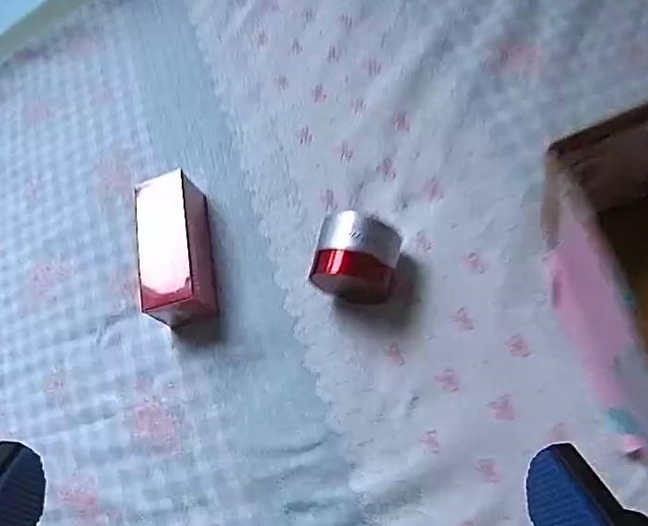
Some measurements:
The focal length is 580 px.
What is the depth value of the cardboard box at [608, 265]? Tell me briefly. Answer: Depth: 24.3 cm.
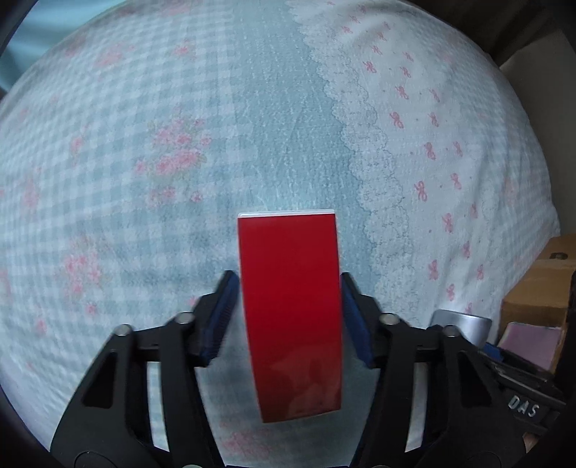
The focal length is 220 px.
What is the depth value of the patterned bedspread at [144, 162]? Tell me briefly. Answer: Depth: 11.5 cm.
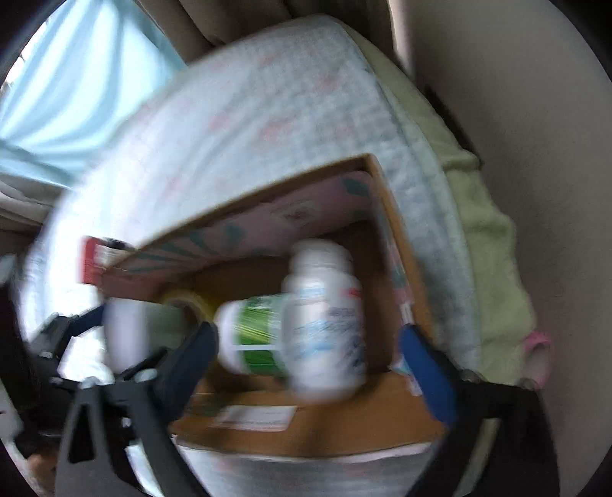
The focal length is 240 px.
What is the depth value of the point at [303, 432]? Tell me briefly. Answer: Depth: 12.7 cm.
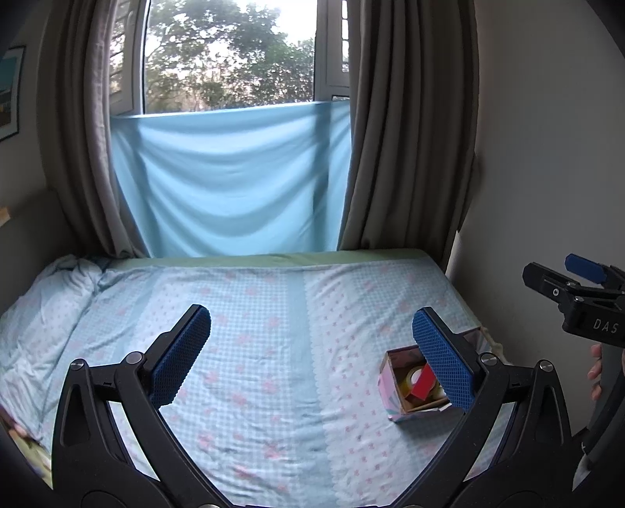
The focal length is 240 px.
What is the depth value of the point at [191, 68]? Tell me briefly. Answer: Depth: 79.5 cm.
